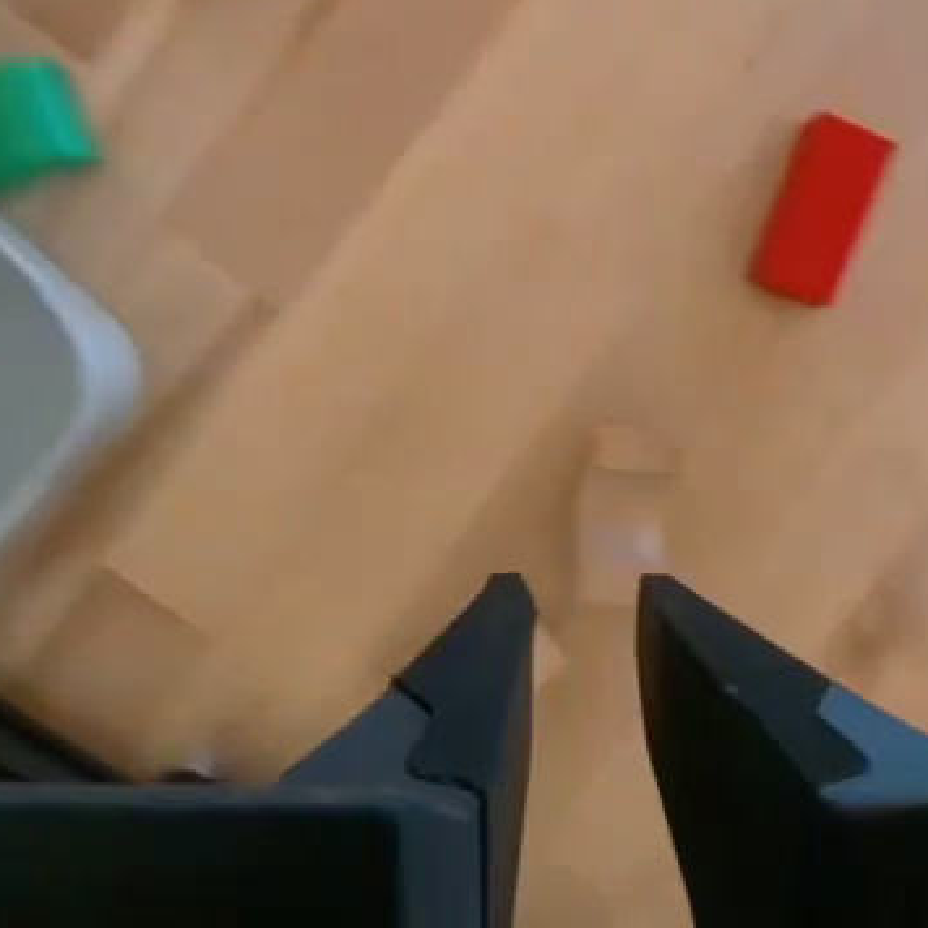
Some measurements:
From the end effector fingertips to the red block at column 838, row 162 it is 10.0 in.
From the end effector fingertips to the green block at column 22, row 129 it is 9.4 in.
